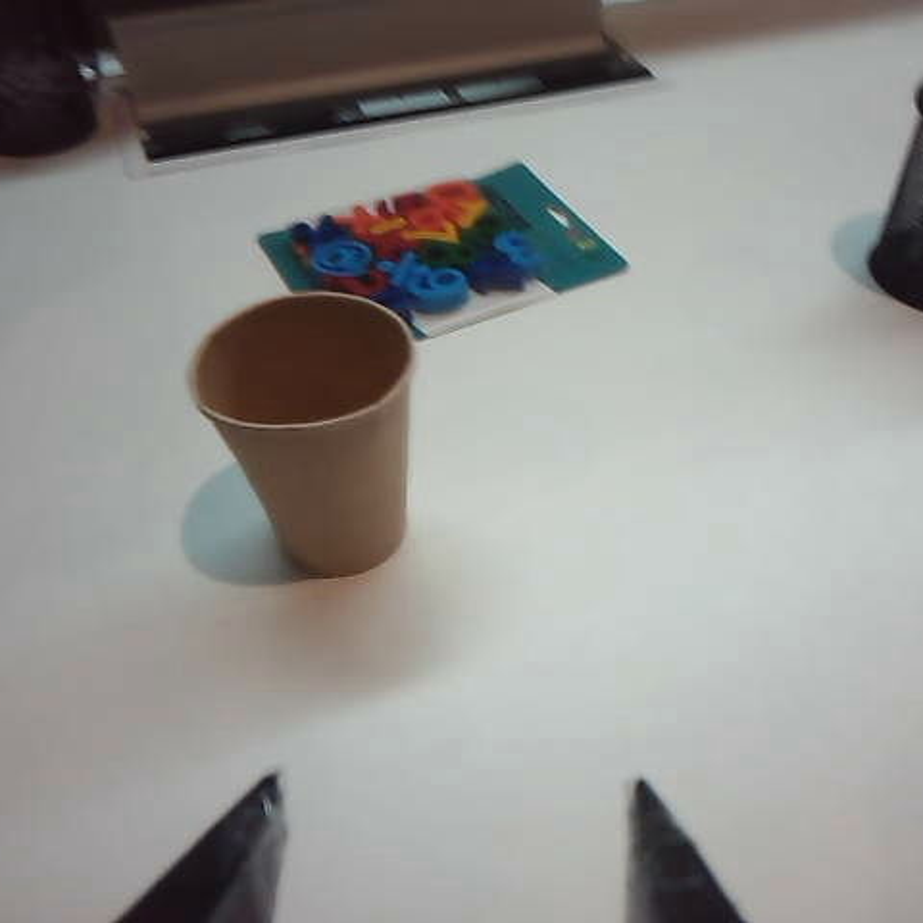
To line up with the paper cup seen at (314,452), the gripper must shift left.
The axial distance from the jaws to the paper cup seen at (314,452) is 7.4 inches.
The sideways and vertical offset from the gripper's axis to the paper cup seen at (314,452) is 2.6 inches to the left and 2.3 inches down.
